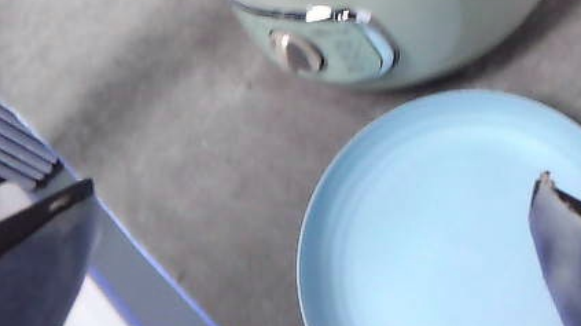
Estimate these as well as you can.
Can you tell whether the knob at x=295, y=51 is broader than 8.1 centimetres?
no

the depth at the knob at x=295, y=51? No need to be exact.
Roughly 40 centimetres from the viewpoint.

